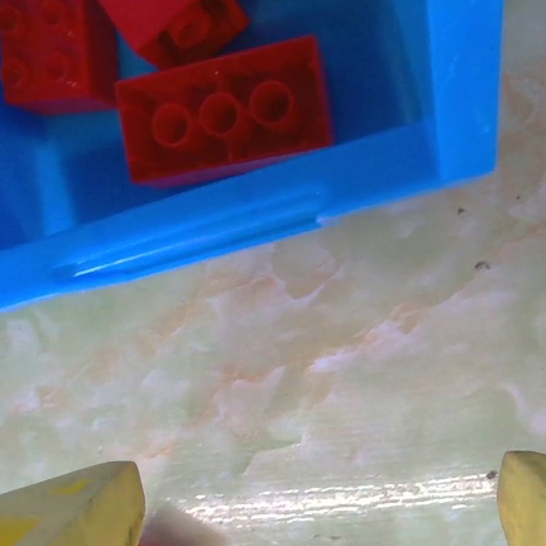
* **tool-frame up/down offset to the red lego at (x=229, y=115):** 2.2 inches up
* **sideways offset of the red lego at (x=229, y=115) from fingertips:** 1.0 inches to the left
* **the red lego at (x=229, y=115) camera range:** 5.9 inches
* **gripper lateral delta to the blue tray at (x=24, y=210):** 3.8 inches to the left
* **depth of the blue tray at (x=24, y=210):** 6.4 inches
